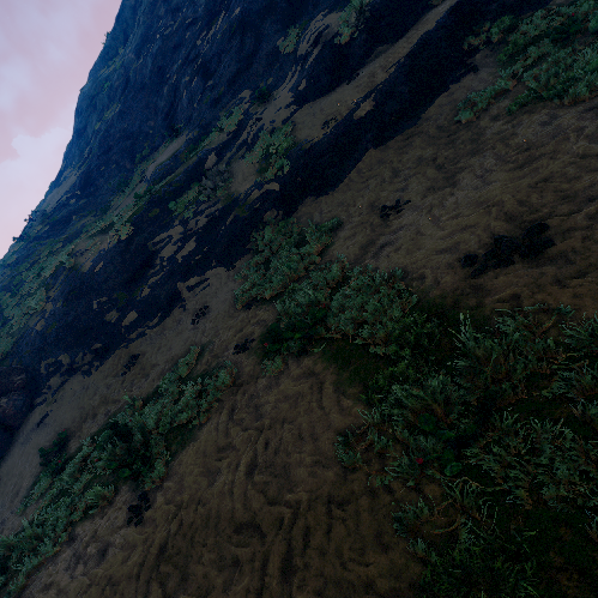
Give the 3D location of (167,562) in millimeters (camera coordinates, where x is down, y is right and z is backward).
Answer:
(2873, -1440, -3928)

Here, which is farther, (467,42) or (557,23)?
(467,42)

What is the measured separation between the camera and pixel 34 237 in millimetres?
23591

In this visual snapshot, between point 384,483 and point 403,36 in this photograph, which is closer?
point 384,483

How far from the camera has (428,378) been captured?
3566mm

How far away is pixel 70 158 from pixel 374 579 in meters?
39.0

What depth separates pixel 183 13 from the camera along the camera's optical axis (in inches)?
956

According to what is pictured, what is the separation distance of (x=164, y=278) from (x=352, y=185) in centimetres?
673

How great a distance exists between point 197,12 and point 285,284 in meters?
22.5

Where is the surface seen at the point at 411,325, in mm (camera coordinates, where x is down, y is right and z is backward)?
(300, 1203, -4265)

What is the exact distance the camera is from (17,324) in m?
16.9

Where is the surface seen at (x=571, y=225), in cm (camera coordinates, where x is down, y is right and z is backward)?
(-70, 265, -404)

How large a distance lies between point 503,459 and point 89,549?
18.1 feet

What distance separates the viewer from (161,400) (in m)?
7.52

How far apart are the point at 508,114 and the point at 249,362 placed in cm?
626

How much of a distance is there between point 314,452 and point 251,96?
51.6 feet

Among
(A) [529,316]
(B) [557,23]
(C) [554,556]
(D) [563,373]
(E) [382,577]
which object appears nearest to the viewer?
(C) [554,556]

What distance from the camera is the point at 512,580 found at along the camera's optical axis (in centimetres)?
206

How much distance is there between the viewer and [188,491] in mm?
4713

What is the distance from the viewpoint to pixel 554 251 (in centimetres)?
393

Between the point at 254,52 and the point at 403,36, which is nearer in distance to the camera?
the point at 403,36

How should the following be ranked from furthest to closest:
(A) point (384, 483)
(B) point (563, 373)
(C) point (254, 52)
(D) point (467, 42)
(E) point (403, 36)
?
(C) point (254, 52)
(E) point (403, 36)
(D) point (467, 42)
(A) point (384, 483)
(B) point (563, 373)

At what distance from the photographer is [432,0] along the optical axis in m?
12.0
